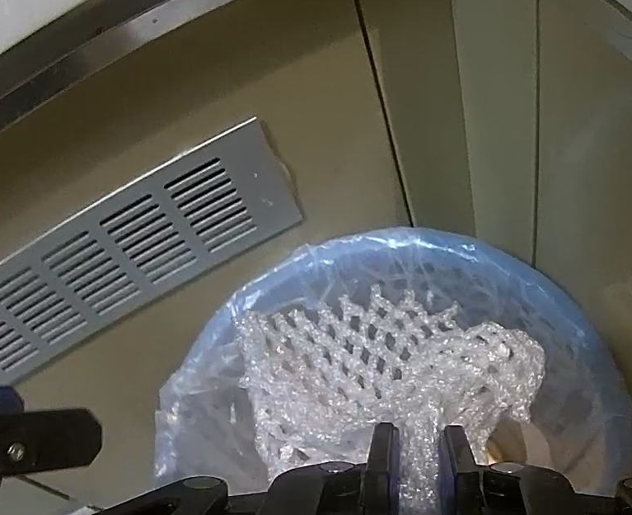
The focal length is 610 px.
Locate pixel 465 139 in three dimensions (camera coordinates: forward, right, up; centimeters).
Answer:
(34.1, 8.4, 6.8)

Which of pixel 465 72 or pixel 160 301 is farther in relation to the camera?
pixel 160 301

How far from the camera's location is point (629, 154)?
18.3 centimetres

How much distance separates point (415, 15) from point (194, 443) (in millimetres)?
239

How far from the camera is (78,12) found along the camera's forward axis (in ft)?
0.685

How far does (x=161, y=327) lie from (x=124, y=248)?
7.1 cm

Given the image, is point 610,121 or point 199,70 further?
point 199,70

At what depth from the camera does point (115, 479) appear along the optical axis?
467 millimetres

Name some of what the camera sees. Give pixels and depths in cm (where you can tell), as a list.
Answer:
- foam net (386, 366)
- lined bin (591, 347): 27.5 cm

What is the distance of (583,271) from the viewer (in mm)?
267

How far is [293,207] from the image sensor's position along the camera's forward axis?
0.331 meters

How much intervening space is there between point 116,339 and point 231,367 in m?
0.077

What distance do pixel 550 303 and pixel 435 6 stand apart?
0.518ft

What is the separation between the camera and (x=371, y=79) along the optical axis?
0.944ft

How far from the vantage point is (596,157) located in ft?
0.684

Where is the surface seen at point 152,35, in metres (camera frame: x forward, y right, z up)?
(0.229, -0.067, 0.087)

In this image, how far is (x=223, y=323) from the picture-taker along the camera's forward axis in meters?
0.344

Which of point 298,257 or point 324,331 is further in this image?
point 298,257
